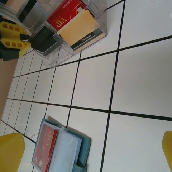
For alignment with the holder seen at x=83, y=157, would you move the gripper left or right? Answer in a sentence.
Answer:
Relative to the end effector, the holder seen at x=83, y=157 falls on the left.
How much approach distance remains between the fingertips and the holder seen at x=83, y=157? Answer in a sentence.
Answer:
The axial distance from the jaws to the holder seen at x=83, y=157 is 0.079 metres.
